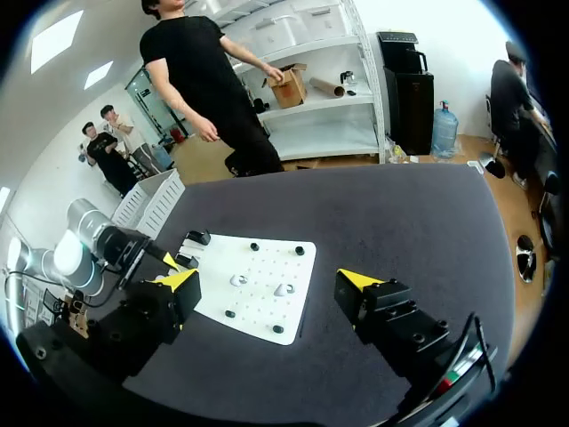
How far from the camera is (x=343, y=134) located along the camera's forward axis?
1.478m

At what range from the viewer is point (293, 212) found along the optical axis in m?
0.349

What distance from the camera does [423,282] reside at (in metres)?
0.178

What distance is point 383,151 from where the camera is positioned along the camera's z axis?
1.204m

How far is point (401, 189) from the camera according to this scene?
28.5 cm

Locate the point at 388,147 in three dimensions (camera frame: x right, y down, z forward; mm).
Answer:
(885, -464, 1195)

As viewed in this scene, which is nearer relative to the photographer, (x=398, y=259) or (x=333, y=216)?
(x=398, y=259)

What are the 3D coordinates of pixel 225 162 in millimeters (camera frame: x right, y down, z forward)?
(-516, -485, 1934)

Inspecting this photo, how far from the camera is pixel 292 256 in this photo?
0.285 meters

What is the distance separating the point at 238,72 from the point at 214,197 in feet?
3.798

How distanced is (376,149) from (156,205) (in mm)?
1428

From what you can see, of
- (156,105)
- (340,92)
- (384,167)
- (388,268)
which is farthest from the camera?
(156,105)

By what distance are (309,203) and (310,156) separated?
1.255m

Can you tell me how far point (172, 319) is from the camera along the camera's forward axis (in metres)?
0.063

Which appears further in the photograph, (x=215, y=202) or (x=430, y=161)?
(x=430, y=161)

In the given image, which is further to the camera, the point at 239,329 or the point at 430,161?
the point at 430,161

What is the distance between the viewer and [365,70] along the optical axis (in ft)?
3.472

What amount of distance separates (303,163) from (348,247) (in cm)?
143.6

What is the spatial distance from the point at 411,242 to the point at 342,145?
134.0 centimetres

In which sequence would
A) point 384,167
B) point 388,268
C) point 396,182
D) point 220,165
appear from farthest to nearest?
point 220,165 → point 384,167 → point 396,182 → point 388,268

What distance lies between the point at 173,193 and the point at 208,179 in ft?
5.515

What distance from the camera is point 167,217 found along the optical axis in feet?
1.703

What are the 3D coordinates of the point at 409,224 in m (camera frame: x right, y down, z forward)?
(0.214, 0.027, 0.240)
